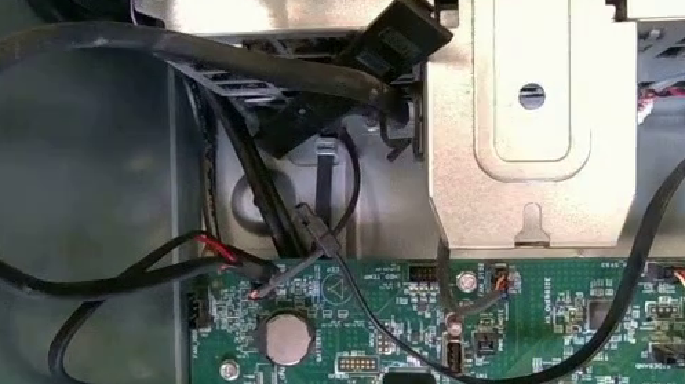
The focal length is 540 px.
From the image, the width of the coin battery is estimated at 2.3 centimeters.
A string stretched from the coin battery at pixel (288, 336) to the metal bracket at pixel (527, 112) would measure 12.8 centimeters.
